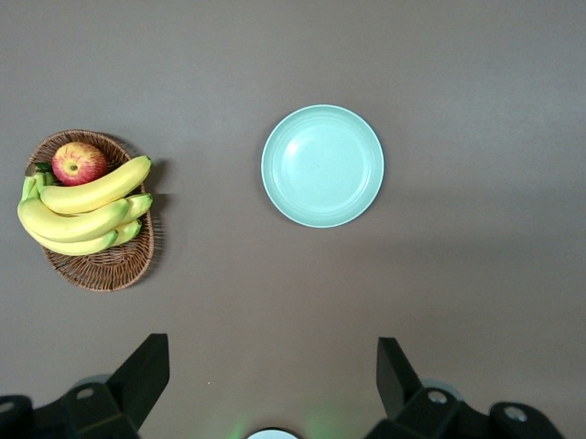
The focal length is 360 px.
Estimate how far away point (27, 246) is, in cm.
64.8
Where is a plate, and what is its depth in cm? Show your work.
Pixel: (276, 183)
Opposite edges: (261, 166), (384, 166)
Size in the image = 384 - 261 = 123 px
Physical size ≈ 20.0 cm
Distance from the camera = focal length * physical size / size in the image = 360 * 20.0 / 123 = 58.5 cm
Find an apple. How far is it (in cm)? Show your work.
Pixel: (79, 162)
Opposite edges: (74, 141), (84, 183)
Size in the image = sqrt((84 - 74)^2 + (183 - 141)^2) = 43 px
Physical size ≈ 6.5 cm
Distance from the camera = focal length * physical size / size in the image = 360 * 6.5 / 43 = 54.4 cm
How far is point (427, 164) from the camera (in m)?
0.595
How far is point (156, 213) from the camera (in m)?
0.627
